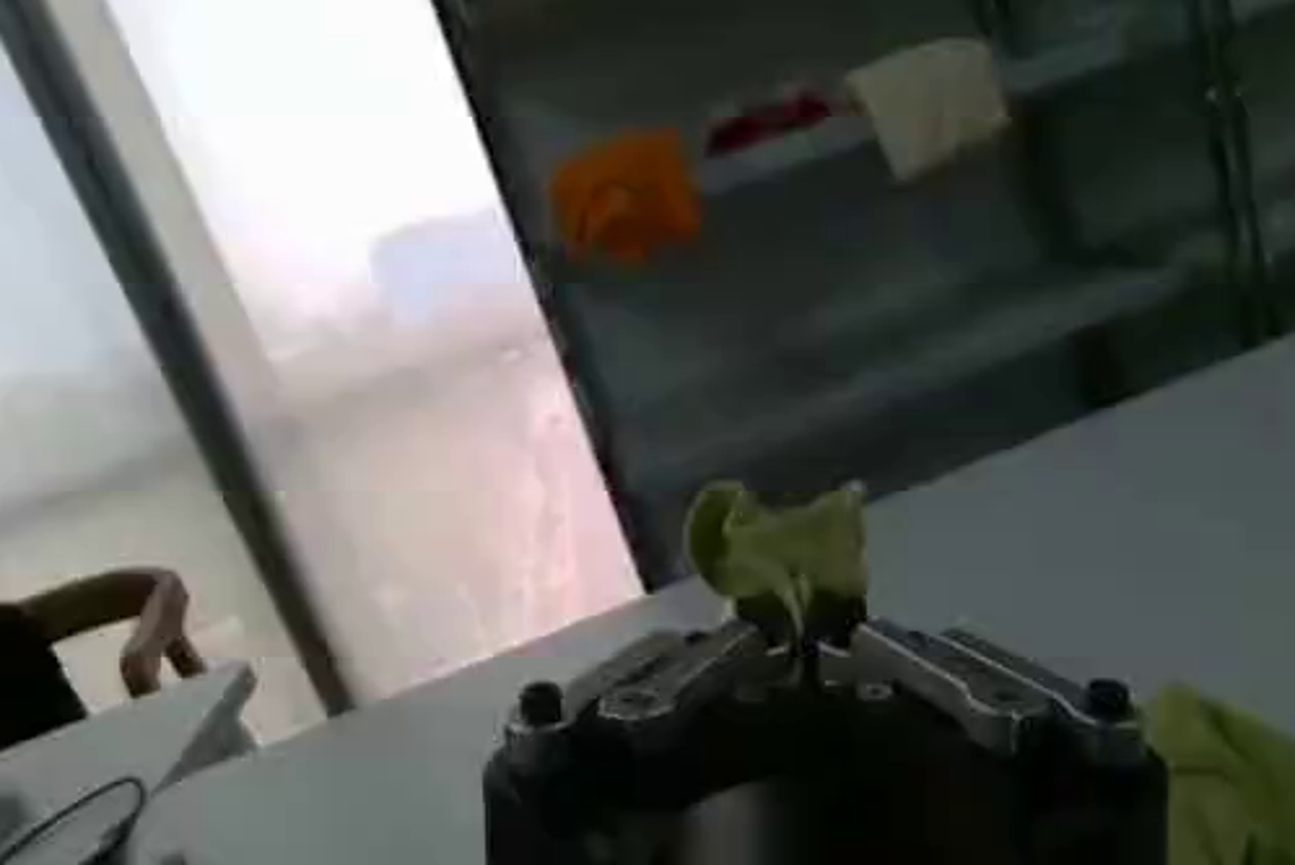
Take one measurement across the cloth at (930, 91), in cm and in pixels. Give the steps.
Real span ~ 15.3 cm
Opposite edges: (909, 50), (961, 149)
Span in the image = sqrt((961 - 909)**2 + (149 - 50)**2) = 112 px
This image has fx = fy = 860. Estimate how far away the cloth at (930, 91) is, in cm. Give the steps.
Depth = focal length * real span / span in the image = 860 * 15.3 / 112 = 117.5 cm
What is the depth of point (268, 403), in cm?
163.4
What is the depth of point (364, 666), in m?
1.752
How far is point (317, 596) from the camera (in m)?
1.713
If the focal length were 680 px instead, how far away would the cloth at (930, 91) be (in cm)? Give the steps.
Depth = focal length * real span / span in the image = 680 * 15.3 / 112 = 92.9 cm
